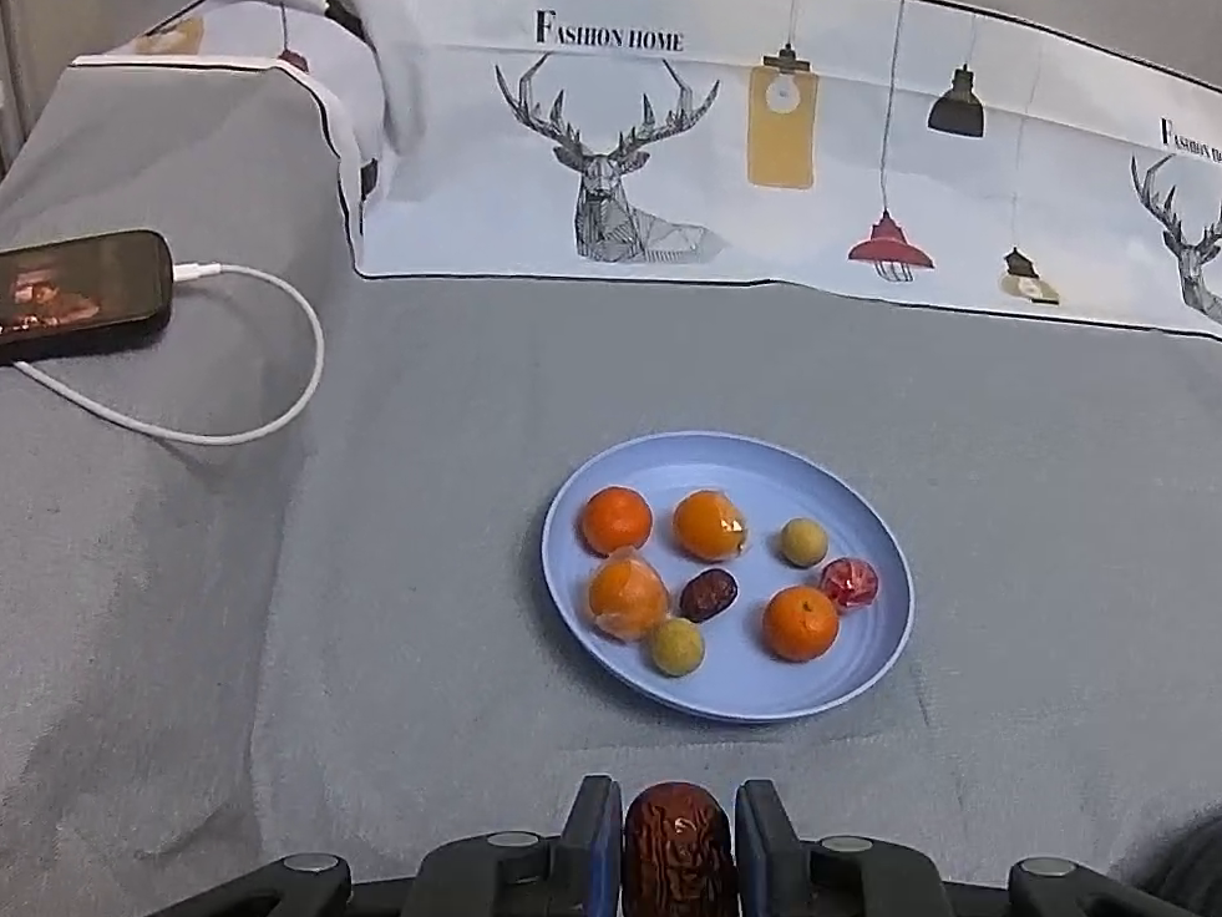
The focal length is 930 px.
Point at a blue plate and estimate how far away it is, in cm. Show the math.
Pixel: (880, 668)
Edge pixels: (542, 530), (911, 628)
Apparent size = √((911 - 542)² + (628 - 530)²) = 382 px
Actual size ≈ 19.6 cm
Distance = focal length × actual size / apparent size = 930 × 19.6 / 382 = 47.7 cm
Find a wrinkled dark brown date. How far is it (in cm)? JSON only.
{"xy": [680, 895], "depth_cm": 12.6}
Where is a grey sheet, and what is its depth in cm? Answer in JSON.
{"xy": [1147, 518], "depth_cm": 59.4}
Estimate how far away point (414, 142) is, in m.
0.654
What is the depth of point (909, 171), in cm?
75.7
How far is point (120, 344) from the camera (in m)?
0.318
